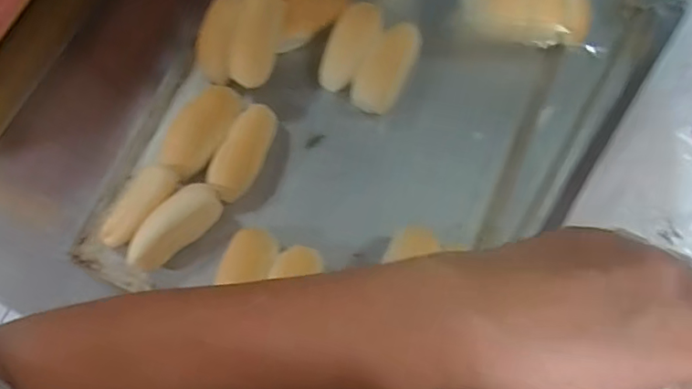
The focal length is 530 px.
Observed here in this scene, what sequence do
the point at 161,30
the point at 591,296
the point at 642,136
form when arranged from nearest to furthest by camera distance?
the point at 591,296
the point at 642,136
the point at 161,30

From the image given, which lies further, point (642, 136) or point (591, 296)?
point (642, 136)

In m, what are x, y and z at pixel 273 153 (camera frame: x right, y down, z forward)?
(-0.065, -0.036, 0.473)

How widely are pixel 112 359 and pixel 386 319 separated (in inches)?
4.23

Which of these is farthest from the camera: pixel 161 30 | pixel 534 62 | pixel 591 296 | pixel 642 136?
pixel 161 30

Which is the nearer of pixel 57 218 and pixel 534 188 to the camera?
pixel 534 188

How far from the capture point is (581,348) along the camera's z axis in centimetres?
19.1

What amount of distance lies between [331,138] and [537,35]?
20.2cm

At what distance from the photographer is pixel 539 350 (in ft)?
0.630

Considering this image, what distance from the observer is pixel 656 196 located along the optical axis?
0.426 meters

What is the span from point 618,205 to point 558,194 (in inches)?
1.83

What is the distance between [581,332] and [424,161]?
0.295 meters

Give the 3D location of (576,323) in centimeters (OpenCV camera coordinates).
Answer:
(8.4, 4.7, 19.2)

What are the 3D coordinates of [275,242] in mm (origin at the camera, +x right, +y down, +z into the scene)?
(-58, 40, 438)

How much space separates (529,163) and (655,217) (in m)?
0.106

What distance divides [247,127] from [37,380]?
0.968 ft

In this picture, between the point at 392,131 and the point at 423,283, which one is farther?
the point at 392,131

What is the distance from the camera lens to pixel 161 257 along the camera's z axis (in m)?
0.434

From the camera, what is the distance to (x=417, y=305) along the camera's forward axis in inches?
8.18

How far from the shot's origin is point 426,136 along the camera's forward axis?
482 millimetres

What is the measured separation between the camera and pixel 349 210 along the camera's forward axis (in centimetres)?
45.9

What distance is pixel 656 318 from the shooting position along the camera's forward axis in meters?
0.190

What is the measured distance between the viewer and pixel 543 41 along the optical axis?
1.536 ft
